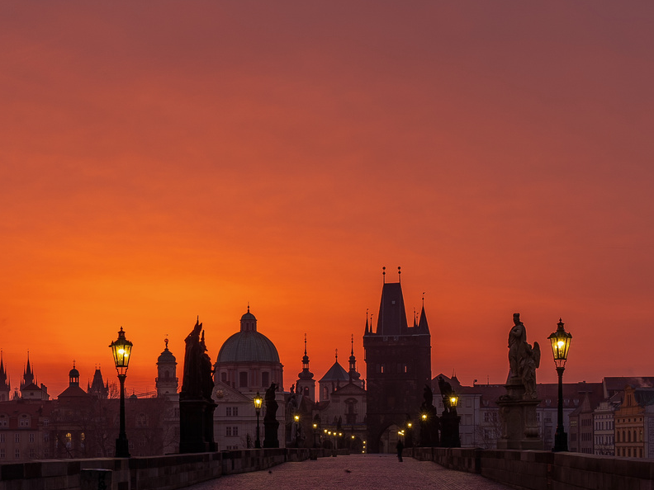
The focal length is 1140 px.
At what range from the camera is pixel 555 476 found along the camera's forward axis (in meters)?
23.2

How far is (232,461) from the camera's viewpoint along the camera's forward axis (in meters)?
40.9

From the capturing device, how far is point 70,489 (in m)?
19.0

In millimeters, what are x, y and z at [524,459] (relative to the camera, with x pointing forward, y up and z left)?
(27187, -5090, -4690)

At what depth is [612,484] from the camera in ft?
59.3

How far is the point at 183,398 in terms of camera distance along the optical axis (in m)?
39.1

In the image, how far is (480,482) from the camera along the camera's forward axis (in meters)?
32.6

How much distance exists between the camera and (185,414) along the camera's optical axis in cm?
3949

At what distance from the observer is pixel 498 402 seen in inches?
1540

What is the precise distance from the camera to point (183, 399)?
3894 centimetres
